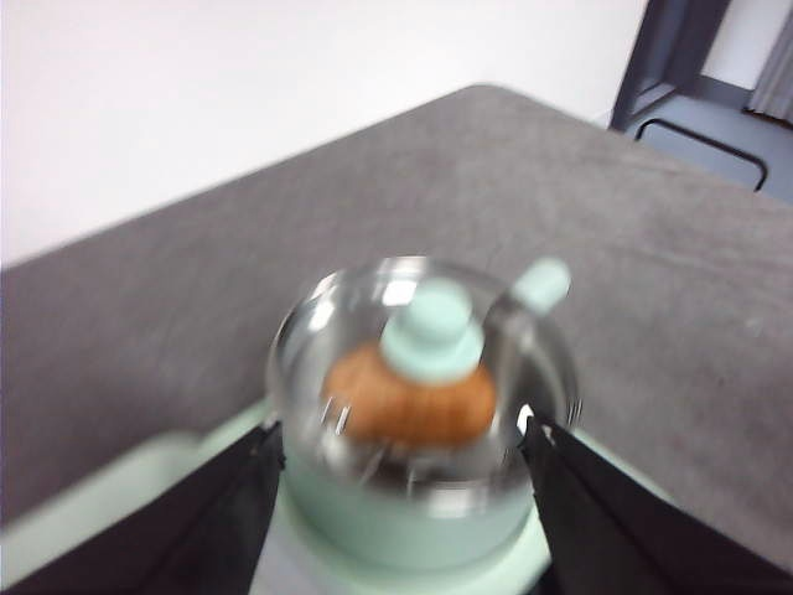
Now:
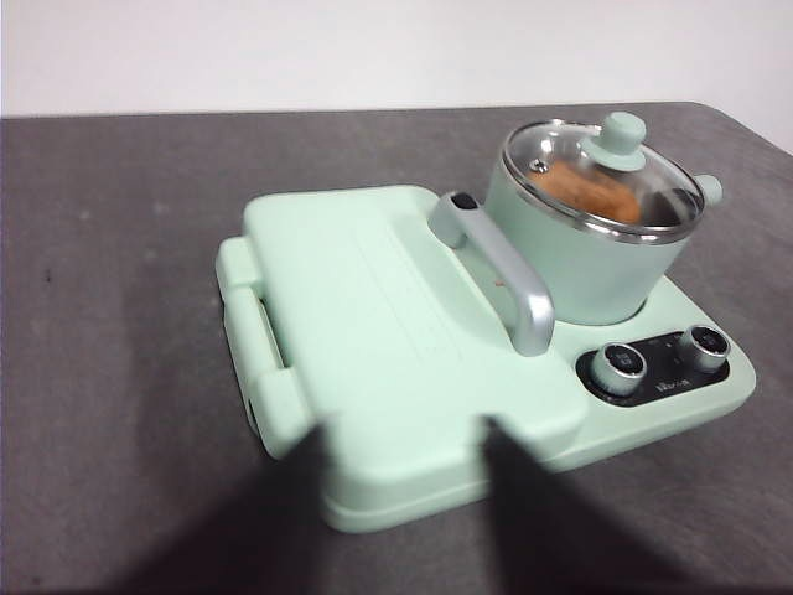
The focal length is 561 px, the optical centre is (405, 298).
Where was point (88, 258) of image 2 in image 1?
out of view
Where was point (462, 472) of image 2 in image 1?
out of view
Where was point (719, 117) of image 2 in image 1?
[507, 96]
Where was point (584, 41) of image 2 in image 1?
[337, 64]
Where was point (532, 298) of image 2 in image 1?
out of view
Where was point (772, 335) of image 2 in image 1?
[665, 398]
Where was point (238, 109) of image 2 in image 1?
out of view
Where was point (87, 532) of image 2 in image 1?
out of view
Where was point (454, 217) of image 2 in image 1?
hidden
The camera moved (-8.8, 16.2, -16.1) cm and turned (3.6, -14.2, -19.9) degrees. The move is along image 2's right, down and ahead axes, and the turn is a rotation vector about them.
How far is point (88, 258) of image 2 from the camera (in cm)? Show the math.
In image 1: out of view, so can't triangulate
Depth ≈ 46.9 cm
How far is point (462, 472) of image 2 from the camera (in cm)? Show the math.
In image 1: out of view, so can't triangulate
Depth ≈ 30.3 cm
